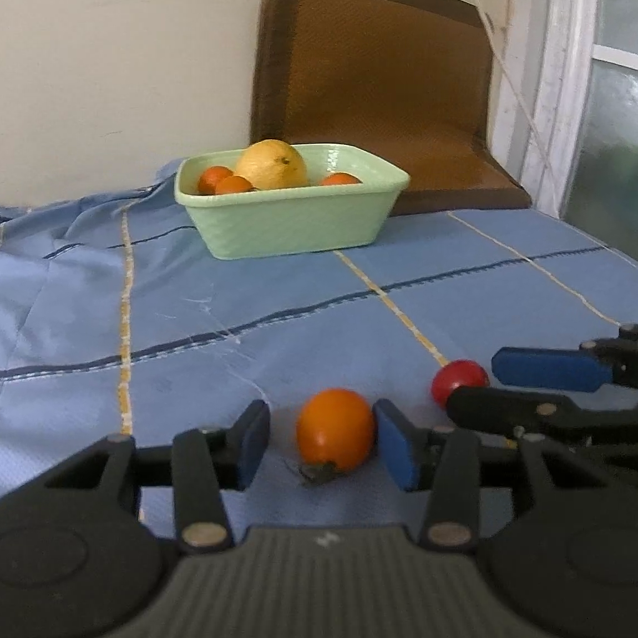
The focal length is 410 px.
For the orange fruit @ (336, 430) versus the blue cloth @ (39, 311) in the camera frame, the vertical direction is down.
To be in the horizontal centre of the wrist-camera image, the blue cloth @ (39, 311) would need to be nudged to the right.
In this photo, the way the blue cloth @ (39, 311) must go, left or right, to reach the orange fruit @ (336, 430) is right.
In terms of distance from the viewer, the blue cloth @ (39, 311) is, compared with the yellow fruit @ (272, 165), closer.
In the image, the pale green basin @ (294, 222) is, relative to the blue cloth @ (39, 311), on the right.
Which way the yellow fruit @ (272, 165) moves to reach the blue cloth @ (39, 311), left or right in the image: left.
